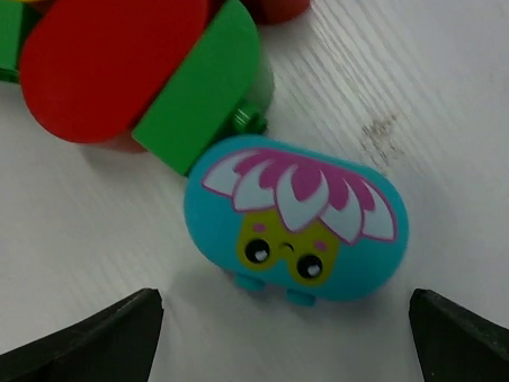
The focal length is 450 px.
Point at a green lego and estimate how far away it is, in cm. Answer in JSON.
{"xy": [215, 97], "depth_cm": 12.0}
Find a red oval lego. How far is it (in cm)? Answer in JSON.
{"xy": [121, 29], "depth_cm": 12.0}
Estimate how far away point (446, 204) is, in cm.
14.8
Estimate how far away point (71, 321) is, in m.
0.163
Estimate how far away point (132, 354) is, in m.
0.123
